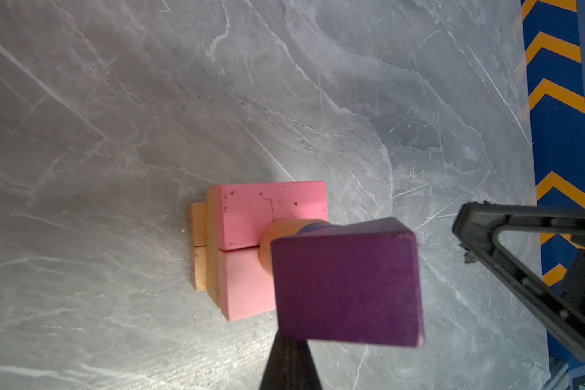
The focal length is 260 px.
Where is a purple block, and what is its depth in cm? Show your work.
Position in the image: (347, 288)
Edges: (275, 293), (419, 280)
Apparent size = √((419 − 275)² + (293 − 280)²) = 145 px
Physical size ≈ 4.1 cm
Distance from the camera = focal length × physical size / apparent size = 260 × 4.1 / 145 = 7.4 cm
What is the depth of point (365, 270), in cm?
7.2
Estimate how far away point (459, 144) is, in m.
0.332
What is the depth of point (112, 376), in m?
0.146
